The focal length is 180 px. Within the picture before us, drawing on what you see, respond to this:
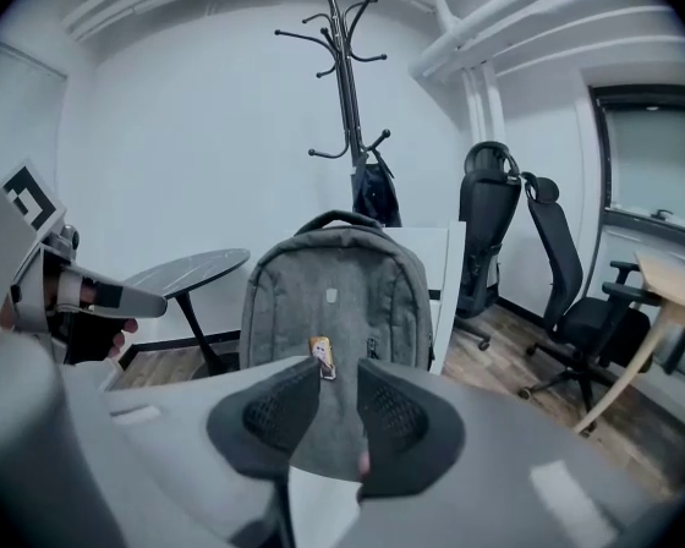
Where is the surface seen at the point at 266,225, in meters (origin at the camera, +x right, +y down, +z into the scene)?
(-0.498, -0.313, 1.128)

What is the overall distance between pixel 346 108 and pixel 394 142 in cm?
98.1

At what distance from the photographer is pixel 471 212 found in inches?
24.78

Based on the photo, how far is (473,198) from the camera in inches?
23.68

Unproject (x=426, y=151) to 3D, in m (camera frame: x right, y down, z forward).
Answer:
(0.693, -1.006, 1.270)

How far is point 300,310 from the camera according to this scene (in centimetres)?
29.6

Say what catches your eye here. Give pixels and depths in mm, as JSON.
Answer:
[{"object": "backpack", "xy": [336, 291], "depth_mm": 291}]

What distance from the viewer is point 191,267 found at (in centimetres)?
72.3

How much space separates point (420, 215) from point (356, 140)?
1.146m

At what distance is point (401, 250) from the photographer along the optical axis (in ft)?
0.770

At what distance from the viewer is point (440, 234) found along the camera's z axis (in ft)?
0.868

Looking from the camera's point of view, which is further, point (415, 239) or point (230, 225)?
point (230, 225)

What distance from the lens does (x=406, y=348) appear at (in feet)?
0.744

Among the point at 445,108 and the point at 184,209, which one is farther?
the point at 445,108

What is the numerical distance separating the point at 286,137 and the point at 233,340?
62.73 inches

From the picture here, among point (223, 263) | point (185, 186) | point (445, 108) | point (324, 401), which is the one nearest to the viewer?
point (324, 401)

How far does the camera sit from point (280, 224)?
1.155 meters

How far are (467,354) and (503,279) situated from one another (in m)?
0.836
